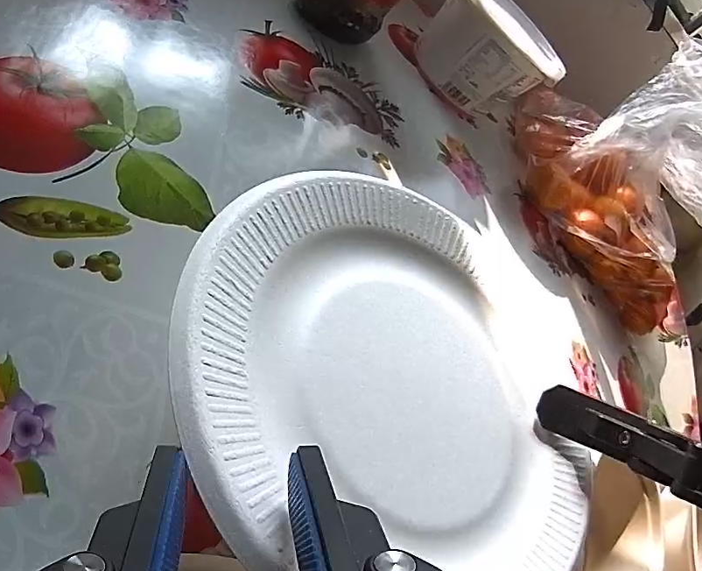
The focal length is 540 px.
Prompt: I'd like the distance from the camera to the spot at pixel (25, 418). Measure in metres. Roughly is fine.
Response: I'd estimate 0.14 m.

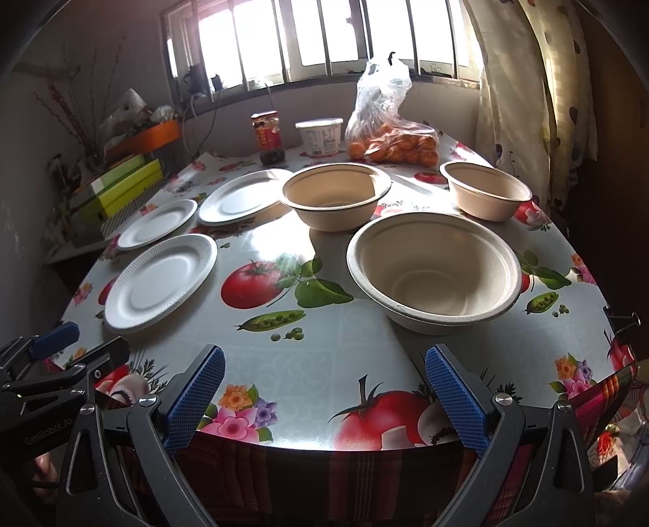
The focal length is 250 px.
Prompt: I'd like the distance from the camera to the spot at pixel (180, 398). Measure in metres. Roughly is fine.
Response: I'd estimate 0.07 m.

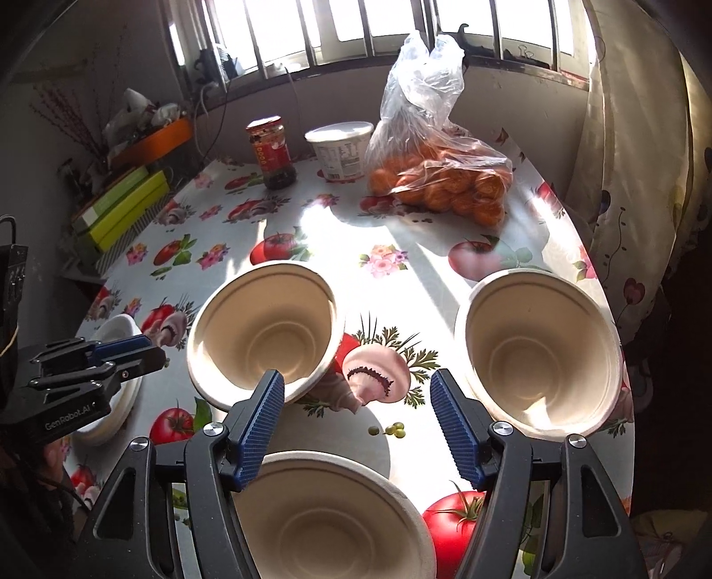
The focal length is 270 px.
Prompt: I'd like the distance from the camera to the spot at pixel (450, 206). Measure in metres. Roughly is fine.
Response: I'd estimate 0.32 m.

